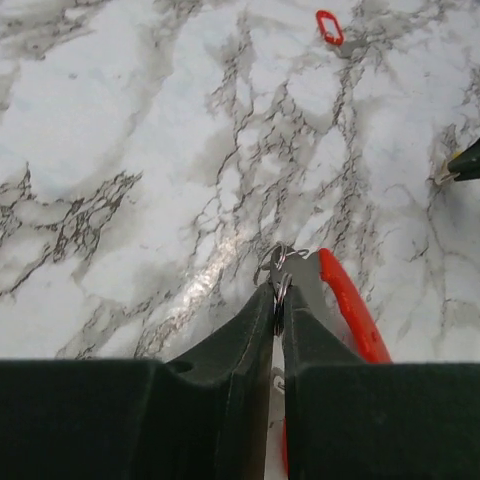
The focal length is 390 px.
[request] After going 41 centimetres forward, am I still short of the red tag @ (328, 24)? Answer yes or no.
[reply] No.
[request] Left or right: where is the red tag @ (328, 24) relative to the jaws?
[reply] Right.
